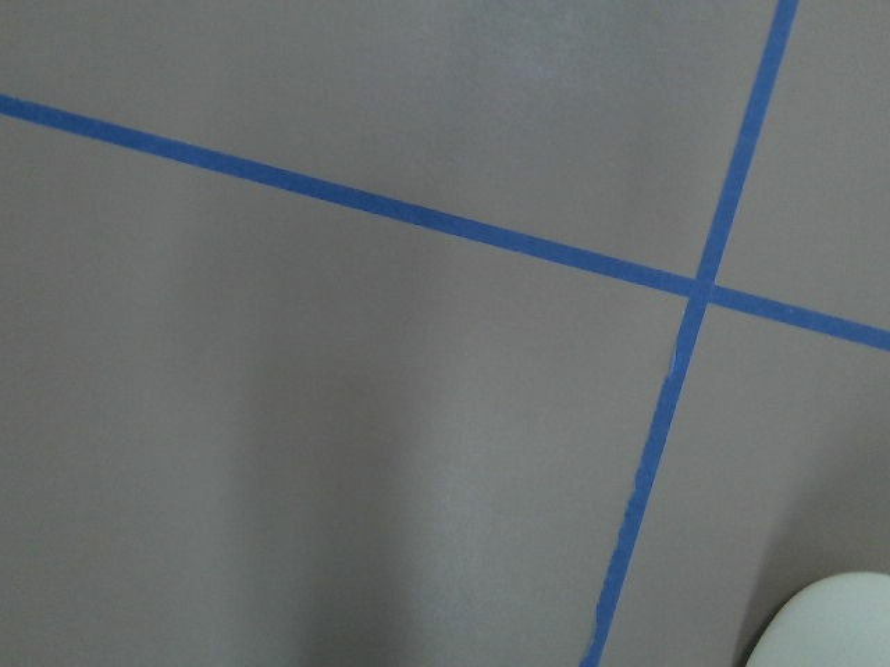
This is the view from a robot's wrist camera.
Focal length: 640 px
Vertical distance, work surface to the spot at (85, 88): 0.0cm
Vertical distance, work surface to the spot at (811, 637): 2.3cm
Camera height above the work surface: 33.3cm
